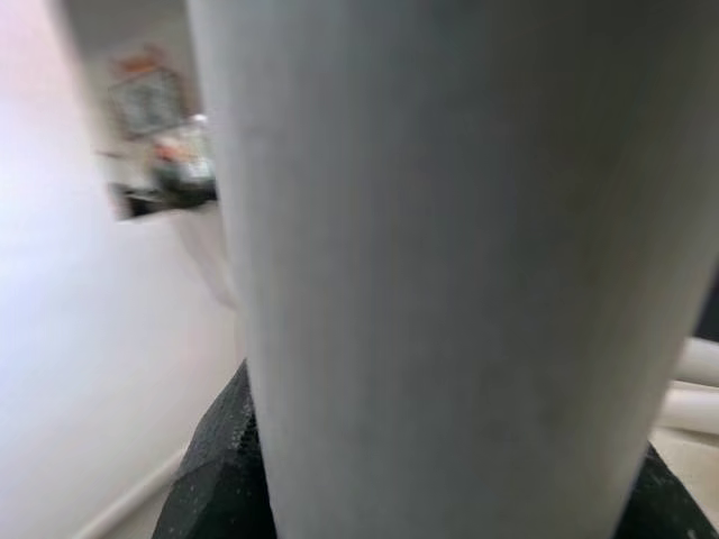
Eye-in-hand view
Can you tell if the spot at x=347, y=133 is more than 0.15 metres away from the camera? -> No
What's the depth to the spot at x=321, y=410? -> I'd say 0.070 metres.
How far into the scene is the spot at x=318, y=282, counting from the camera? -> 0.067 metres, roughly.
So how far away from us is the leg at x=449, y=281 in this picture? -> Its depth is about 0.065 metres.
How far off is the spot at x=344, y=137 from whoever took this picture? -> 0.062 metres.
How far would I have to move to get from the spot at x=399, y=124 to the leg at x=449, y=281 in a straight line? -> That's roughly 0.022 metres.
